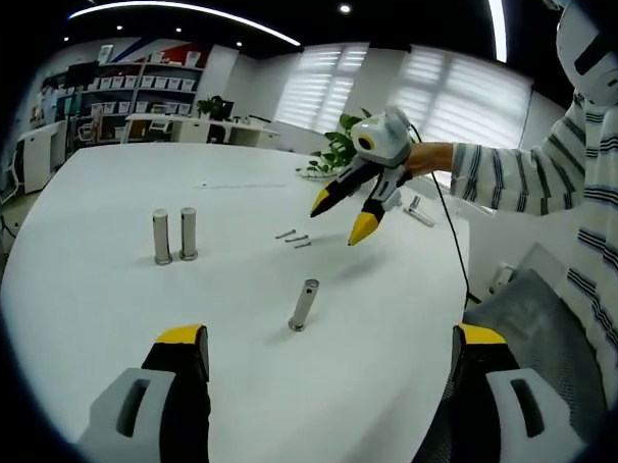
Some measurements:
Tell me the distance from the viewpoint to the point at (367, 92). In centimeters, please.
Around 248.8 cm.
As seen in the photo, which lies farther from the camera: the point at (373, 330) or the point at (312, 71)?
The point at (312, 71).
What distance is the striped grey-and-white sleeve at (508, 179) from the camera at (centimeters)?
Around 22.2 cm.
